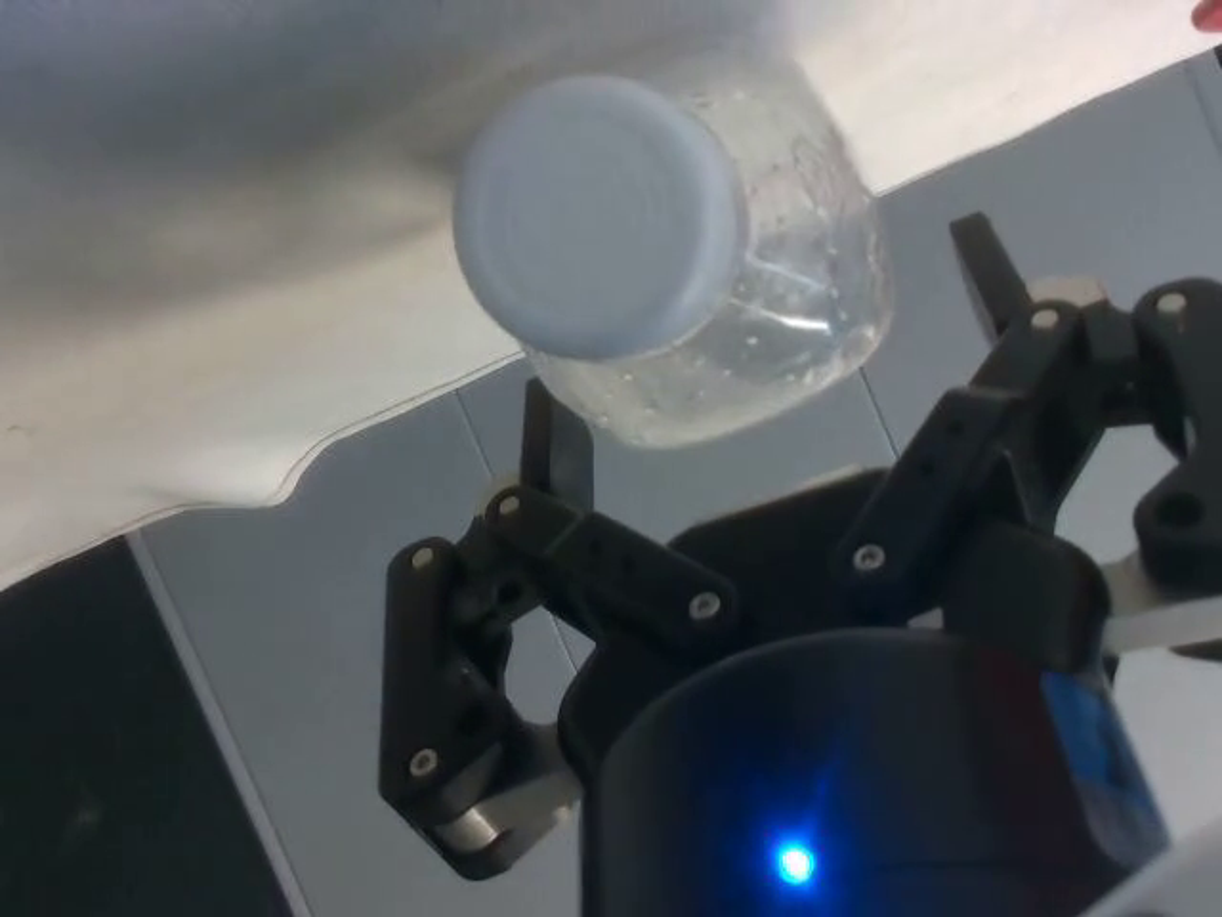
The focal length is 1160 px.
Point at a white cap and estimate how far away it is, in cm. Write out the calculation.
Position in the image: (600, 214)
Edge pixels: (455, 218), (745, 218)
Span in the image = 745 − 455 = 290 px
Physical span ≈ 3.4 cm
Depth = focal length × physical span / span in the image = 1160 × 3.4 / 290 = 13.6 cm
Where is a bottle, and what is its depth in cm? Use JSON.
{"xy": [669, 228], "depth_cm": 12.9}
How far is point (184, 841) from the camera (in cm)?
115.6
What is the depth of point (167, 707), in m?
1.196
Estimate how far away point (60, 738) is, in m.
1.066
